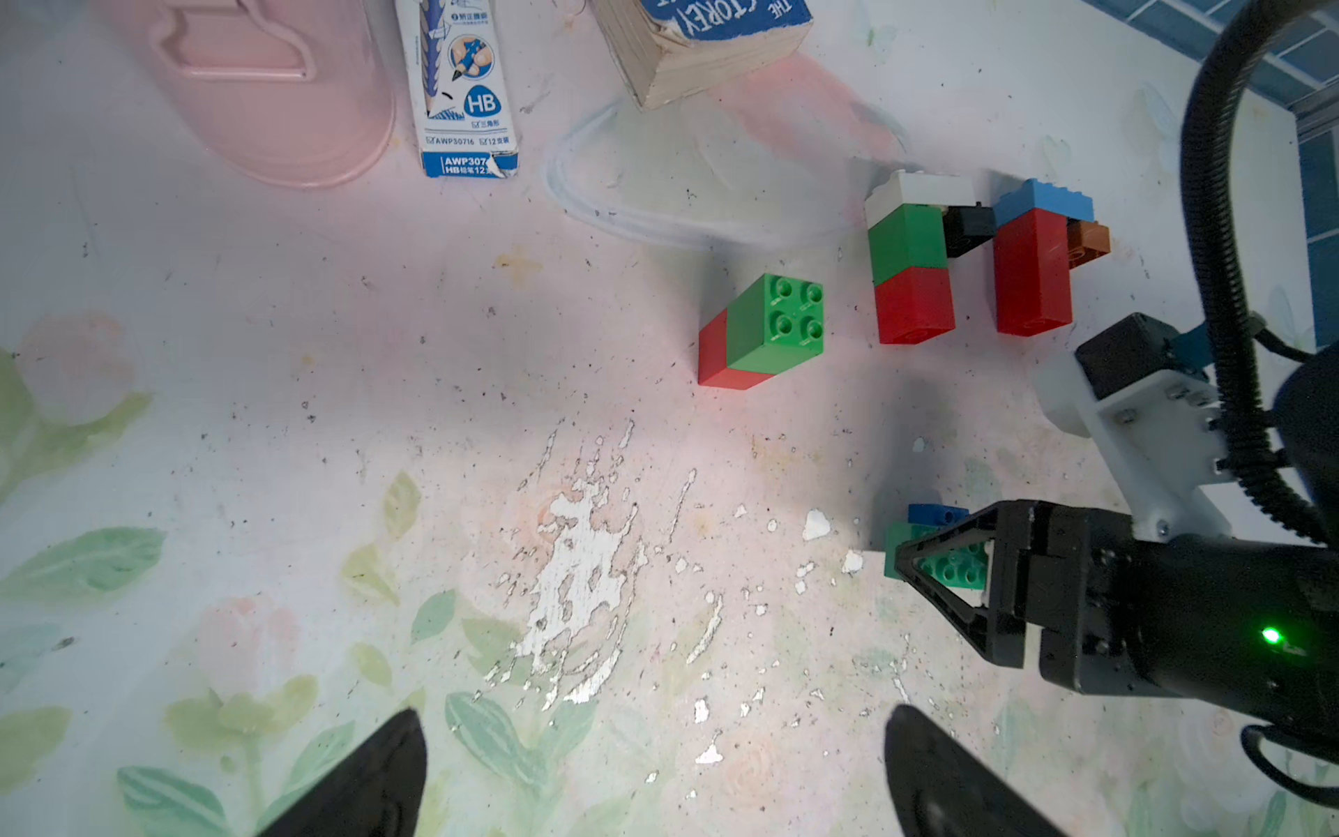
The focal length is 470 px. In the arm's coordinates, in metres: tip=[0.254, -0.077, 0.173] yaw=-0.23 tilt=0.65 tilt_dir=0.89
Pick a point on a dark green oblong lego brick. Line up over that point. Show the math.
Dark green oblong lego brick: at (774, 323)
Going straight down, the gripper lands at: (556, 583)
Gap right in the picture ≈ 0.084 m
Gap up in the picture ≈ 0.113 m
Picture right, in the arm's axes = (cos(yaw), sin(yaw)) = (cos(-0.23), sin(-0.23)) = (0.974, -0.228)
Picture up, in the arm's axes = (-sin(yaw), cos(yaw)) = (0.228, 0.974)
Move = gap right * picture right + gap up * picture up = 0.084 * (0.974, -0.228) + 0.113 * (0.228, 0.974) = (0.108, 0.091) m
Target = tip + move = (0.254, -0.077) + (0.108, 0.091) = (0.362, 0.014) m
Length of the move = sqrt(0.108^2 + 0.091^2) = 0.141 m
Lined up already (within 0.02 m)? 0.141 >= 0.02, so no
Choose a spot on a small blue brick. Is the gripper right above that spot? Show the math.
Small blue brick: at (1034, 196)
Going straight down, the gripper lands at: (556, 583)
Gap right in the picture ≈ 0.329 m
Gap up in the picture ≈ 0.244 m
Picture right, in the arm's axes = (cos(yaw), sin(yaw)) = (cos(-0.23), sin(-0.23)) = (0.974, -0.228)
Picture up, in the arm's axes = (-sin(yaw), cos(yaw)) = (0.228, 0.974)
Move = gap right * picture right + gap up * picture up = 0.329 * (0.974, -0.228) + 0.244 * (0.228, 0.974) = (0.376, 0.163) m
Target = tip + move = (0.254, -0.077) + (0.376, 0.163) = (0.630, 0.086) m
Length of the move = sqrt(0.376^2 + 0.163^2) = 0.410 m
Lined up (within 0.02 m)? 0.410 >= 0.02, so no
